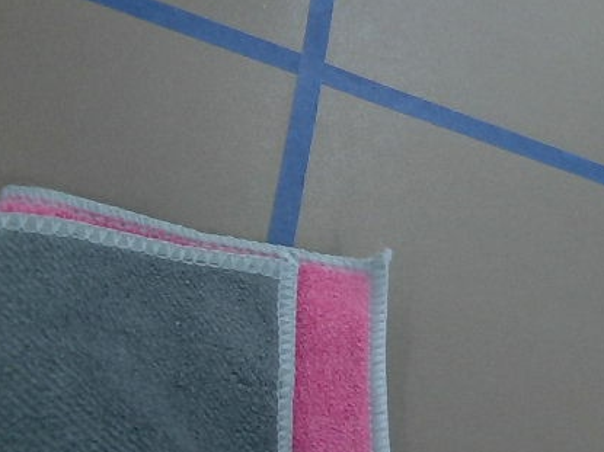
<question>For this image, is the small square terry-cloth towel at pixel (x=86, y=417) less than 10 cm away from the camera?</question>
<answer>no</answer>
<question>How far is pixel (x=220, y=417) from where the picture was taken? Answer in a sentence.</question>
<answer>The camera is 19.8 cm from pixel (x=220, y=417).</answer>
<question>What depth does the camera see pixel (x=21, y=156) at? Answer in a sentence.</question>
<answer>It's roughly 22.0 cm from the lens.</answer>
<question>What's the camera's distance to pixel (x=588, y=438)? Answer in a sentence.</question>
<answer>Pixel (x=588, y=438) sits about 26.2 cm away.</answer>
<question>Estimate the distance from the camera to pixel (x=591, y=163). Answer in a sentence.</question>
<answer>It's about 30.9 cm away.</answer>
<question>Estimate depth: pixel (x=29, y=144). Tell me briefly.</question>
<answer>22.2 cm, roughly.</answer>
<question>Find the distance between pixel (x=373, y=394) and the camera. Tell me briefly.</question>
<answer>About 22.7 cm.</answer>
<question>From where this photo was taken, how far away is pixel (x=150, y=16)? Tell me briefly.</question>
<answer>25.2 cm from the camera.</answer>
